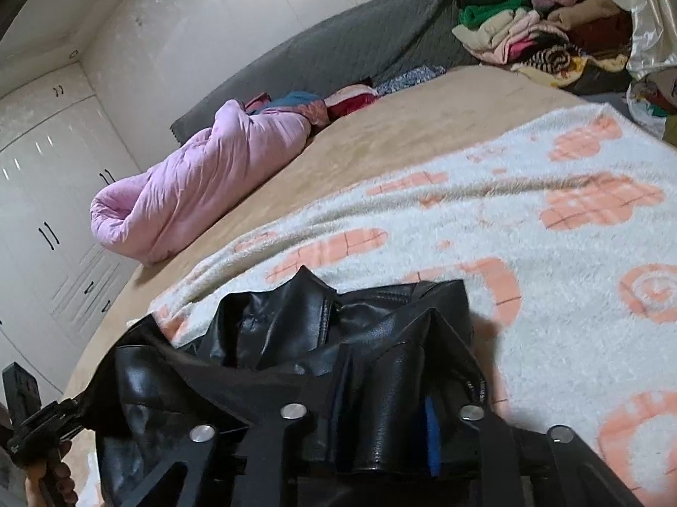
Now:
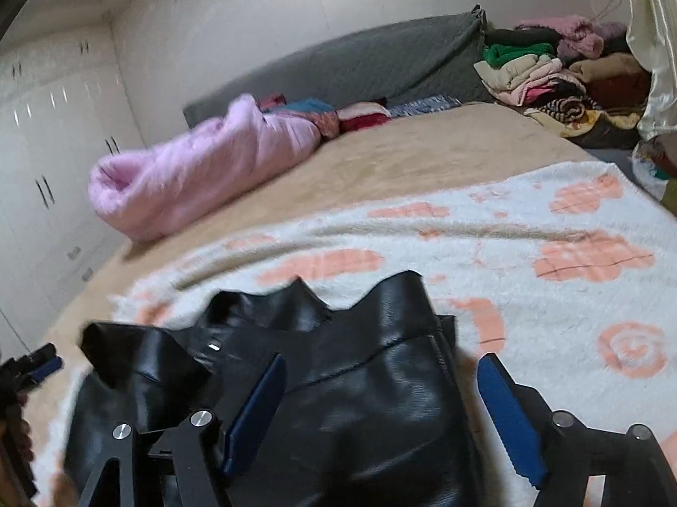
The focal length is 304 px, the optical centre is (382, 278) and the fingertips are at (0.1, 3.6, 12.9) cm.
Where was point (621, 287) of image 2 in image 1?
[634, 229]
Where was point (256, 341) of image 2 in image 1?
[268, 338]
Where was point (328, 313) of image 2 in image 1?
[337, 297]
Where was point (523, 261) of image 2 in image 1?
[529, 214]
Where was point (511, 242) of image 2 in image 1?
[514, 197]
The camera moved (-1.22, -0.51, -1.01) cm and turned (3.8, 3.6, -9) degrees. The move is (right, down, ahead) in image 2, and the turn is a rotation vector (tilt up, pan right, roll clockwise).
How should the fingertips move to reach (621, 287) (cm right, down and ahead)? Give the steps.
Same point in image 1: (634, 229)
Lens distortion: too large to triangulate
Depth by eye ≈ 22.4 cm
Right of the camera ≈ 22.9 cm
Down from the camera ≈ 0.9 cm
Offset = (right, down, depth) - fingertips = (22.9, 0.9, 22.4) - (0.1, 3.6, 12.9) = (22.8, -2.7, 9.5) cm
Would the fingertips close on that exact spot? no
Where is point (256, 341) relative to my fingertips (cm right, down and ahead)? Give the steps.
Same point in image 1: (268, 338)
Lens distortion: too large to triangulate
Depth by eye ≈ 26.4 cm
Right of the camera ≈ -11.9 cm
Down from the camera ≈ 5.9 cm
Offset = (right, down, depth) - fingertips = (-11.9, 5.9, 26.4) - (0.1, 3.6, 12.9) = (-12.0, 2.3, 13.5) cm
Would the fingertips close on that exact spot? no
